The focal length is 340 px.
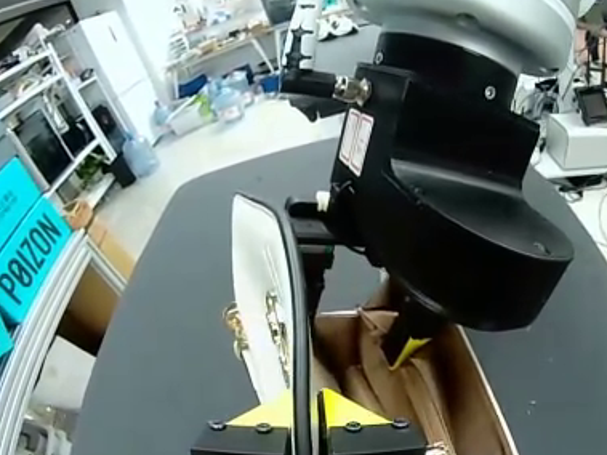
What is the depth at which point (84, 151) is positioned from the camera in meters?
2.966

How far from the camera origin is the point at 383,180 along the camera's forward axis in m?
0.116

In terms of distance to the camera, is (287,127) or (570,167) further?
(287,127)

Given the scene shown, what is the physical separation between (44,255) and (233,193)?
0.593 metres

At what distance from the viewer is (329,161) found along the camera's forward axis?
0.628 meters

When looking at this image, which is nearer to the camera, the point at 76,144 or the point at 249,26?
the point at 76,144

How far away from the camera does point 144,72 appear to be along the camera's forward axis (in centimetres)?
381.2

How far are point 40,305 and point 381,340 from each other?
828mm

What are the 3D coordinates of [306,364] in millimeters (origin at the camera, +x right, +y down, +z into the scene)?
(1, 42, 98)

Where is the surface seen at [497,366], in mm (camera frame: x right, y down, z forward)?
(182, 124, 259)

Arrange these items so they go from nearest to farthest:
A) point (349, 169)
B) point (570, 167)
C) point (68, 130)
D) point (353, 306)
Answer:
point (349, 169) → point (353, 306) → point (570, 167) → point (68, 130)

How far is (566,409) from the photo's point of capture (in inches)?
7.87

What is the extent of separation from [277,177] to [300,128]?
2.323 meters

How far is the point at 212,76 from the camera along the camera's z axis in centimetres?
411.0

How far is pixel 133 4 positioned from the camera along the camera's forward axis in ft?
11.055

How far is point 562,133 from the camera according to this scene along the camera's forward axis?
1.274m

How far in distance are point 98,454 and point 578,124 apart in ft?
6.860

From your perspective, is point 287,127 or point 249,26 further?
point 249,26

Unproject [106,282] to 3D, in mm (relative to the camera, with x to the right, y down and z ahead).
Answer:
(-650, 163, 973)

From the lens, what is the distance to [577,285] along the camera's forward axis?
0.283 meters

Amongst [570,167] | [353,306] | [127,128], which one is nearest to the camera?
[353,306]

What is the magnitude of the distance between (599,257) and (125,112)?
162.44 inches

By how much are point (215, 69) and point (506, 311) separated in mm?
4698
